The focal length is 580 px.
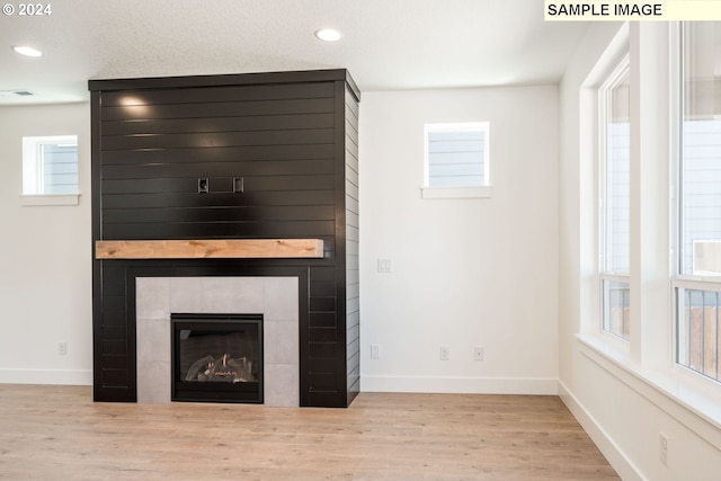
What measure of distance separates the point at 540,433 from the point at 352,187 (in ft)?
7.88

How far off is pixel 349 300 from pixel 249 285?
826 millimetres

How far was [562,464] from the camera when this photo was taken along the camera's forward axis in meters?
3.34

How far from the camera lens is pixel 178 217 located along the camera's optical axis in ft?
15.9

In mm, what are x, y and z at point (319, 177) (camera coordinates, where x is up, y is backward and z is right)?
(506, -4660, -330)

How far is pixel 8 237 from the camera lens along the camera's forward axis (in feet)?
18.6

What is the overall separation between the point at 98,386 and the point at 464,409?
304 centimetres

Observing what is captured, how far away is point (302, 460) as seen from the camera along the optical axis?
3.45m

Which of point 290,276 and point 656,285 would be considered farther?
point 290,276

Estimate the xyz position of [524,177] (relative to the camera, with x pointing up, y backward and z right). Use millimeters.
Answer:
(556, -5121, 1445)

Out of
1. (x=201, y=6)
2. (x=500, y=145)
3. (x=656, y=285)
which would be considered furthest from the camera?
(x=500, y=145)

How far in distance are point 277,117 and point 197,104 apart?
2.27ft

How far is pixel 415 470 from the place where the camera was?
327cm

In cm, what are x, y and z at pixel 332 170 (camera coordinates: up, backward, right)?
(56, -464, -22)

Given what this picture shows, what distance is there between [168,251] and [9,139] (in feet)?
7.82

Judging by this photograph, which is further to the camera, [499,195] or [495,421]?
[499,195]

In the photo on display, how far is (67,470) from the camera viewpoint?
3322 mm

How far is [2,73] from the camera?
15.3 feet

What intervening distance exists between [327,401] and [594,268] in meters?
2.26

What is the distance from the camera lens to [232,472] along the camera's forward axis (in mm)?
3256

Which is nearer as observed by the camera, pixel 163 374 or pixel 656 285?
pixel 656 285

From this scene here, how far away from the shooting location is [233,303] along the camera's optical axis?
474 centimetres

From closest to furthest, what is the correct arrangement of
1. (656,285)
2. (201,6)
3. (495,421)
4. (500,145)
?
1. (656,285)
2. (201,6)
3. (495,421)
4. (500,145)
